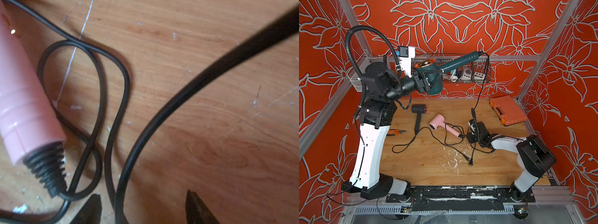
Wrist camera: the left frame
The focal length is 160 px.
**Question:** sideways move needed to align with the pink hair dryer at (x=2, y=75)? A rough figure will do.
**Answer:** My estimate is 10 centimetres to the left.

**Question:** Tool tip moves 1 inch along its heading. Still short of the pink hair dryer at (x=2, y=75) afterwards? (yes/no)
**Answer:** Yes.

